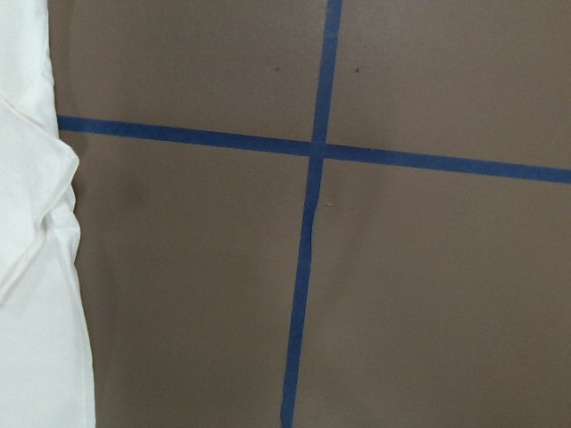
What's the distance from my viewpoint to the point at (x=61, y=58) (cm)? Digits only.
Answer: 27.9
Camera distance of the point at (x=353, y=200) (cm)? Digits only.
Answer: 28.9
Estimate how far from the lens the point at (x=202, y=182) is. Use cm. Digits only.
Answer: 28.6
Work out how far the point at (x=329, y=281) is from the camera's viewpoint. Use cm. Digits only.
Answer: 29.3
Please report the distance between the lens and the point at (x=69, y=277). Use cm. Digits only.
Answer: 28.3
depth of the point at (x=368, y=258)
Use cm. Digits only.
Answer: 29.2
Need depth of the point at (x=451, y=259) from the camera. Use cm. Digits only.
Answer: 29.3
